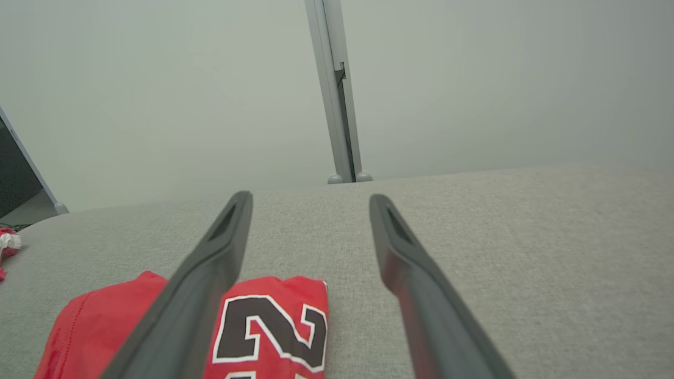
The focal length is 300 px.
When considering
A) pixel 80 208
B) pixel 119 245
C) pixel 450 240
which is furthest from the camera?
pixel 80 208

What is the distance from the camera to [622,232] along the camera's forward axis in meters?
0.268

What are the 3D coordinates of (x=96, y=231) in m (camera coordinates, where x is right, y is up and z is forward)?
(-0.372, -0.065, 0.426)

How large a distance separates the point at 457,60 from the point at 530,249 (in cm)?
45.6

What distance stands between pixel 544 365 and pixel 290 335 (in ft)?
0.496

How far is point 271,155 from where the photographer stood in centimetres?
74.6

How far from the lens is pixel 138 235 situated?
15.21 inches

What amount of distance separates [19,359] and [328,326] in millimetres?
274

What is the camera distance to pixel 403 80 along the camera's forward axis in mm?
626

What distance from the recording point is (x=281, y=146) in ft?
2.398

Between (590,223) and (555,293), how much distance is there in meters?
0.107

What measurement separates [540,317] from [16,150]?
2.520m

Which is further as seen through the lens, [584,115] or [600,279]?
[584,115]

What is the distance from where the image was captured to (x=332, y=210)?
0.367m

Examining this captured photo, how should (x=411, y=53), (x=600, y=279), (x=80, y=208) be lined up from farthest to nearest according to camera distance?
(x=80, y=208) → (x=411, y=53) → (x=600, y=279)

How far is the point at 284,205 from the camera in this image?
1.318 feet

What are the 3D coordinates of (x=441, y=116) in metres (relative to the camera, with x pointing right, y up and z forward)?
(0.221, 0.157, 0.652)

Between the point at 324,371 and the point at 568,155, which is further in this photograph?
the point at 568,155

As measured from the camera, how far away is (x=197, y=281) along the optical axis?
0.069 m

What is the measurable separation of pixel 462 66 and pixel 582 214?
403 millimetres

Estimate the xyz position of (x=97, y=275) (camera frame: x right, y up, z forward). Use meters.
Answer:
(-0.273, -0.099, 0.316)

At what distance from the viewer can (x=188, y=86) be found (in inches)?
26.93

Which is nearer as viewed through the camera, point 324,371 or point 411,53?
point 324,371
